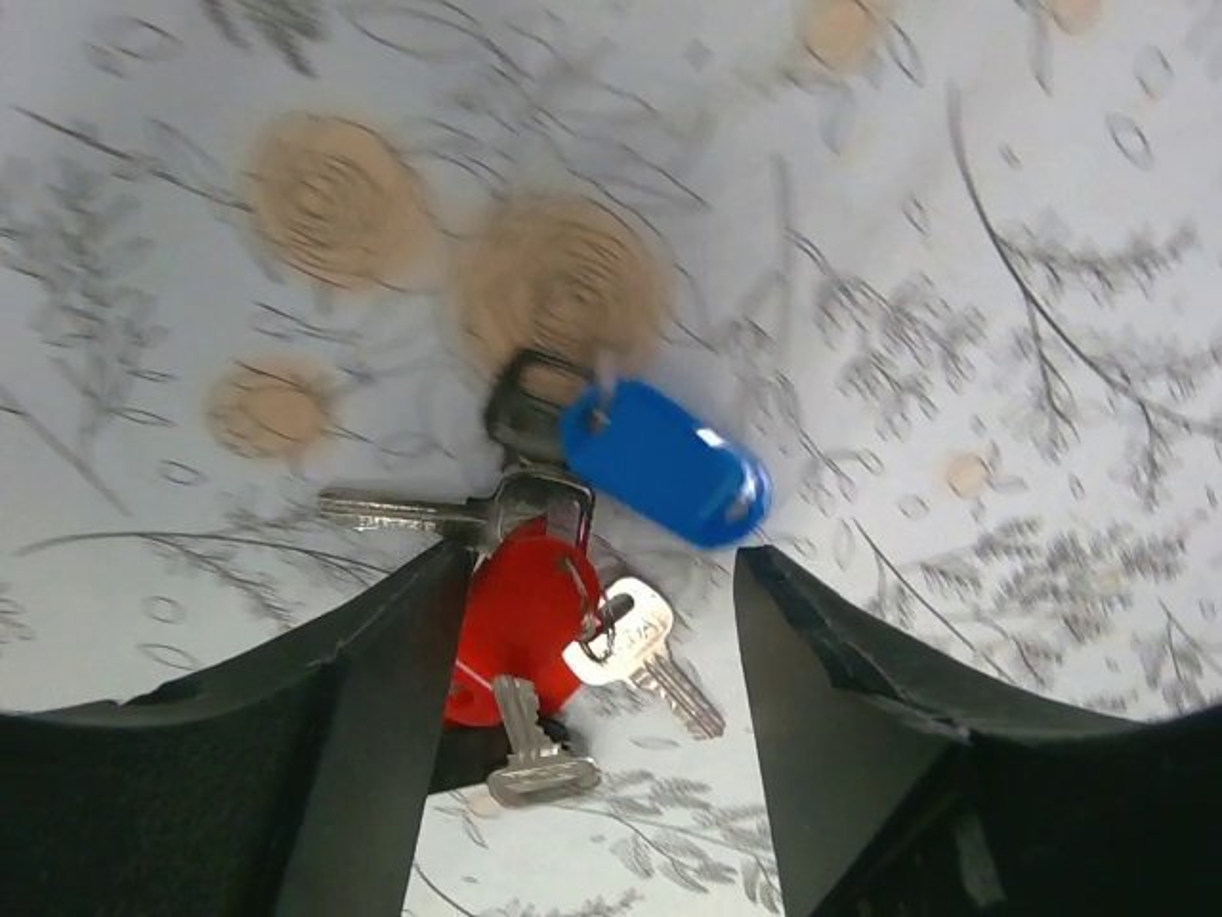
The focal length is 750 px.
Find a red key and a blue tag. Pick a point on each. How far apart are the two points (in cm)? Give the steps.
Red key: at (527, 606), depth ≈ 14.3 cm
Blue tag: at (646, 453), depth ≈ 14.0 cm
Gap in the image plane ≈ 3.7 cm
Depth gap = 14.3 − 14.0 = 0.3 cm
Total distance = √(gap in the image plane² + depth gap²) = √(3.7² + 0.3²) = 3.7 cm
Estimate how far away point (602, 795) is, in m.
0.18
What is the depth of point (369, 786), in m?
0.09
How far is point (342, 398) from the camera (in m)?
0.13
